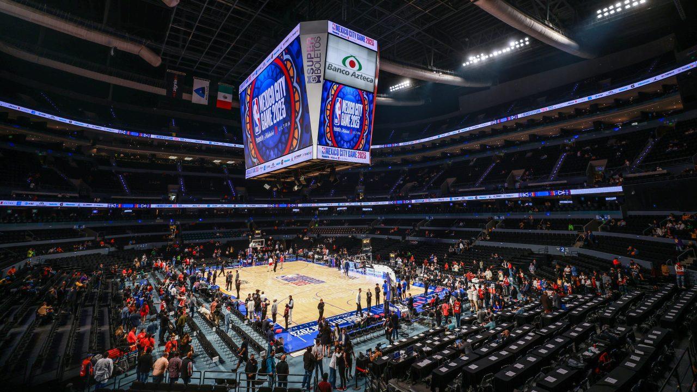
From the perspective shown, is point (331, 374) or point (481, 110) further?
point (481, 110)

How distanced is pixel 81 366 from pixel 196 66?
89.1ft

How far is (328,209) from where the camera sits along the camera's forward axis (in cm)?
5022

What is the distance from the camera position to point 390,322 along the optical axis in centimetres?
1256

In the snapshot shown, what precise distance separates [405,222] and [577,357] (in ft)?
115

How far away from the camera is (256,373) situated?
724cm

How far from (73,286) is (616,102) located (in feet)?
141

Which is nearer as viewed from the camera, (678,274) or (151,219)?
(678,274)

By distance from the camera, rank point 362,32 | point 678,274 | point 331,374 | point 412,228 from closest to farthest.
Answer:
1. point 331,374
2. point 678,274
3. point 362,32
4. point 412,228

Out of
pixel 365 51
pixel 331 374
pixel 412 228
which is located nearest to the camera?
pixel 331 374

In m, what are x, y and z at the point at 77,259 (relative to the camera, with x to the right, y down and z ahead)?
(-23.21, 5.42, 25.11)

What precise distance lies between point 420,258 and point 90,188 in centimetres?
3675

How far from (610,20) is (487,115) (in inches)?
576

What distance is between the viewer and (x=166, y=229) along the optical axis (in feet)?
123

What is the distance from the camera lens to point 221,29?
23109 mm

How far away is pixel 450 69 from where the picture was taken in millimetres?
33000

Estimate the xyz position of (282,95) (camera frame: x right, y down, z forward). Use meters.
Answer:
(-2.60, -3.97, 11.53)

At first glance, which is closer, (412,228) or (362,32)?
(362,32)

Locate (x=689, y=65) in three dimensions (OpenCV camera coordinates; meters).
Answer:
(23.67, -9.05, 20.38)

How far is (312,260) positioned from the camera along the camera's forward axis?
3528cm

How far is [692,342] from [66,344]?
17975 millimetres

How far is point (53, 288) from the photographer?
1354 cm

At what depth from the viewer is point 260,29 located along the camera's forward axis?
2189 centimetres
